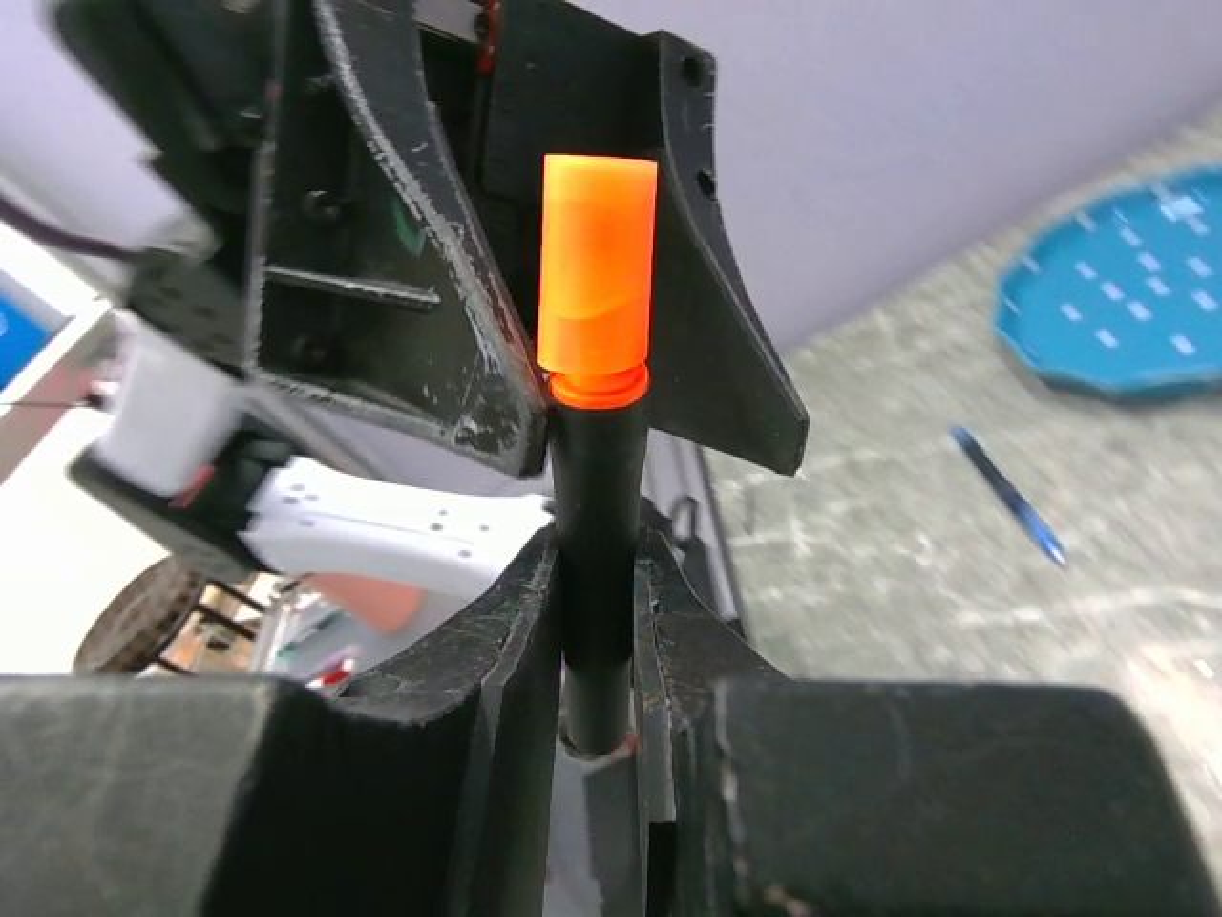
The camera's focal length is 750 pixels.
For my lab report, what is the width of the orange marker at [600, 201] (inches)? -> Edge to edge, the orange marker at [600, 201] spans 0.6 inches.
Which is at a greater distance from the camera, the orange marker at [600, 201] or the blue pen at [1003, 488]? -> Of the orange marker at [600, 201] and the blue pen at [1003, 488], the more remote from the camera is the blue pen.
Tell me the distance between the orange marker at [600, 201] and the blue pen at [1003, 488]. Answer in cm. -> The real-world distance between the orange marker at [600, 201] and the blue pen at [1003, 488] is approximately 42.4 centimeters.
